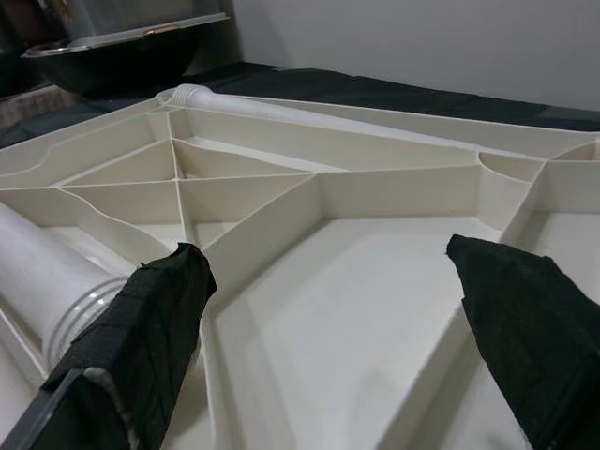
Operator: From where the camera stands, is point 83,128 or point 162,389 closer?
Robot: Point 162,389.
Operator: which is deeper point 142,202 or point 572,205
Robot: Point 142,202.
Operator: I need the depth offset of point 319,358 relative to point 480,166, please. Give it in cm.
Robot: -5.6 cm.
